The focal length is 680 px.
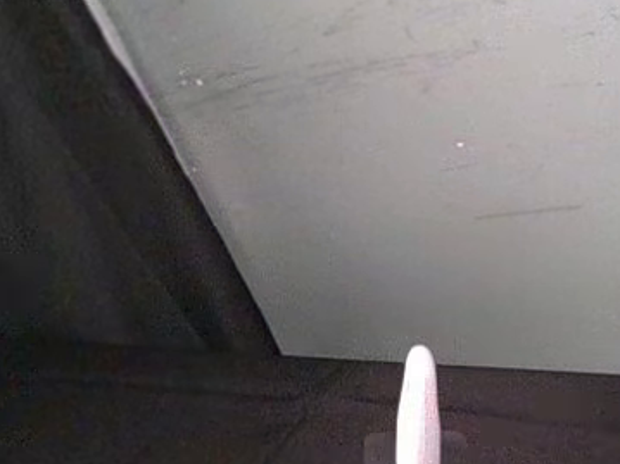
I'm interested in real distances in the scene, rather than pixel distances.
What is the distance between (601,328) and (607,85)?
0.298 metres

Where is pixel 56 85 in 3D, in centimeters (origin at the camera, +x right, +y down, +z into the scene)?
(-32.1, -18.8, 88.3)

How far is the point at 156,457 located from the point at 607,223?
483 mm

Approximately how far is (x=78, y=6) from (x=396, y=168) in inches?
17.82

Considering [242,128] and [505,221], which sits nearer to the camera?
[505,221]

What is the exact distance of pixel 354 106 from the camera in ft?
2.519

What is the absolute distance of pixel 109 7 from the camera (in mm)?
884

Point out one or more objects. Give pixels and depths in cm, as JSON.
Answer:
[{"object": "handle", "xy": [417, 459], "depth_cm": 14.4}]

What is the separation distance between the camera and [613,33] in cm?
57.7

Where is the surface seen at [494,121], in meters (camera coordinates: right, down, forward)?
(0.192, -0.115, 0.687)

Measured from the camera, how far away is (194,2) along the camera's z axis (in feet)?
2.651

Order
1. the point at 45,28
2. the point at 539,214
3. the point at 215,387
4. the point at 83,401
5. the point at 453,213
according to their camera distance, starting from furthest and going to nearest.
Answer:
the point at 45,28, the point at 453,213, the point at 539,214, the point at 83,401, the point at 215,387

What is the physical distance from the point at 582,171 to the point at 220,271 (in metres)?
0.536

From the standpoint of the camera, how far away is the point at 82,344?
2.488 feet

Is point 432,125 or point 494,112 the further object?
point 432,125

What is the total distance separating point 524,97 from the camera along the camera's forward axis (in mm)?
654

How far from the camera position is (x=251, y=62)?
81.2cm

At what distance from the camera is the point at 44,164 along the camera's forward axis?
90.6 centimetres
